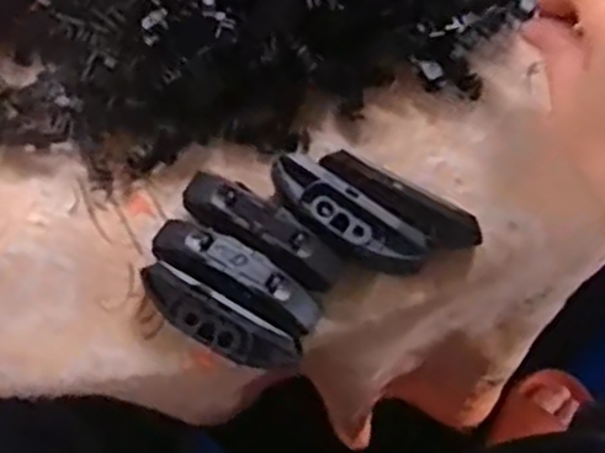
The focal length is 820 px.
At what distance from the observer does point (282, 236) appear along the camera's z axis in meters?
0.33

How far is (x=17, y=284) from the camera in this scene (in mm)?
333

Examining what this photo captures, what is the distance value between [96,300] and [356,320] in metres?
0.11

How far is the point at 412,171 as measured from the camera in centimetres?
35.7

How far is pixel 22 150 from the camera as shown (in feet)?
1.15

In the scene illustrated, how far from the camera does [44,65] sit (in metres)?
0.36

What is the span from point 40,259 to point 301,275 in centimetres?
10.7

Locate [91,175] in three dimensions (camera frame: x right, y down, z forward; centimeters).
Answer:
(-8.9, -2.2, 34.9)

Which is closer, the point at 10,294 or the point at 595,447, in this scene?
the point at 10,294

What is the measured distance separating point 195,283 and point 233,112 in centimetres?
7.9

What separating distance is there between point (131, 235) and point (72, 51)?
86 millimetres

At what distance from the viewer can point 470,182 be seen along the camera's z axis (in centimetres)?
35.6

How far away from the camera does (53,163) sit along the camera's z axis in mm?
352

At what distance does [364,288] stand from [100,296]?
0.11 m

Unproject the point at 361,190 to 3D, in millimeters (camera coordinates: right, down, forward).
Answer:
(24, -15, 332)

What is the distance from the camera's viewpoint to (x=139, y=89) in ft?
1.13

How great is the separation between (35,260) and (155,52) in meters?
0.10

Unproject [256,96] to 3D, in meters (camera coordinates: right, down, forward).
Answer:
(-0.019, -0.055, 0.351)

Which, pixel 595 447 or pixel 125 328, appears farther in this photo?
pixel 595 447

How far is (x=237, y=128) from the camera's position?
35.3cm
